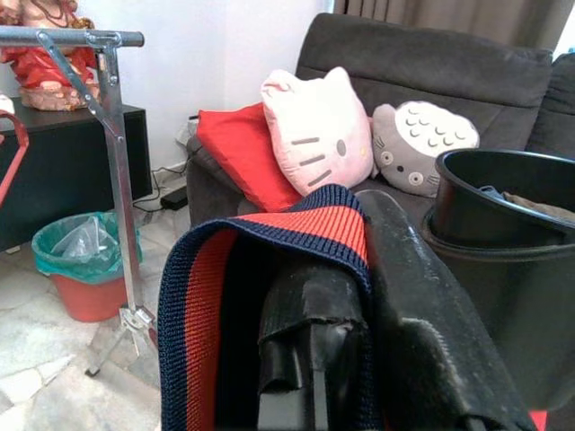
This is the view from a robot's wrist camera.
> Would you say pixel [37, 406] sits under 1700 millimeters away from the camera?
Yes.
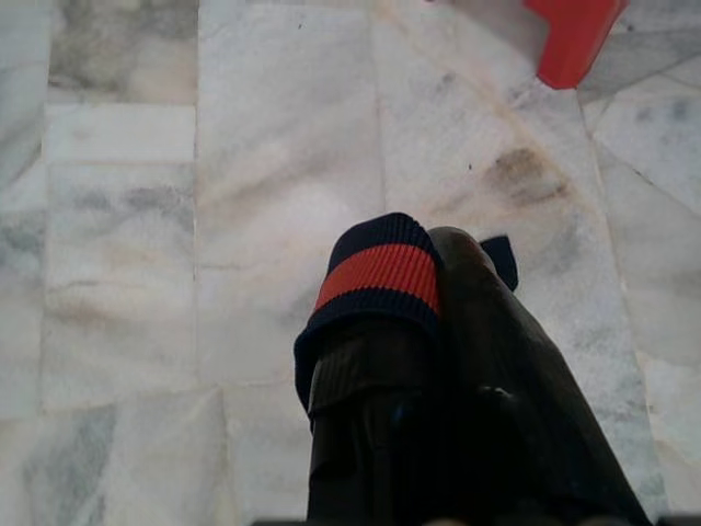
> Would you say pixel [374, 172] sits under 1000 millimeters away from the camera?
Yes.
